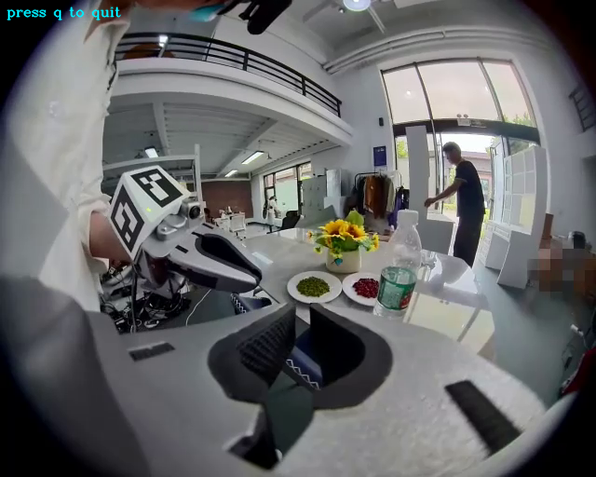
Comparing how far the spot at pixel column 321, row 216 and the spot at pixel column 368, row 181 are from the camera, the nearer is the spot at pixel column 368, row 181.
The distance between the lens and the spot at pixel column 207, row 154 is 11 ft.
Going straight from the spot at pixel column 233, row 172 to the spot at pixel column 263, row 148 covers 6 ft.
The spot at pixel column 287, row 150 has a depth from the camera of 14 ft.
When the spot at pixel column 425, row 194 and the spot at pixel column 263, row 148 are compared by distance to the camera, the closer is the spot at pixel column 425, row 194.
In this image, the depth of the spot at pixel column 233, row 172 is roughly 16 ft.
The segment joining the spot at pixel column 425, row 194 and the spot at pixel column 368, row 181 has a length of 5 ft.
